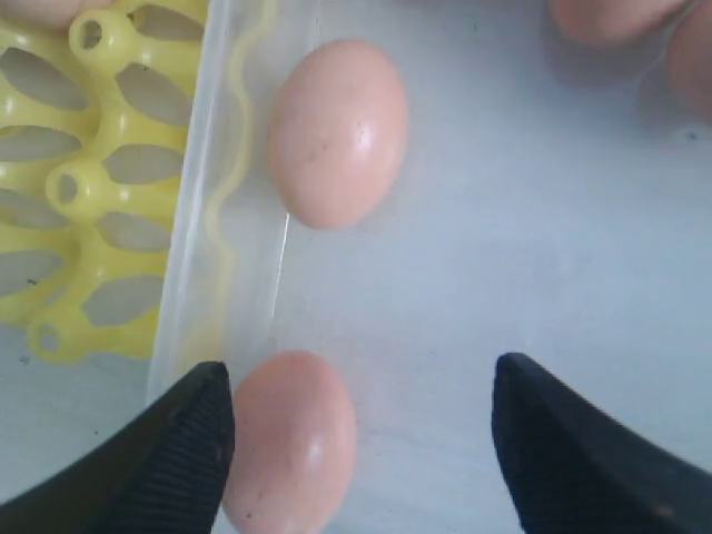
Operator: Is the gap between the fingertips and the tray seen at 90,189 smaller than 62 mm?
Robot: Nope.
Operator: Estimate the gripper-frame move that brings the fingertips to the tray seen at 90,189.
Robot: Left by 82 mm / up by 30 mm / forward by 66 mm.
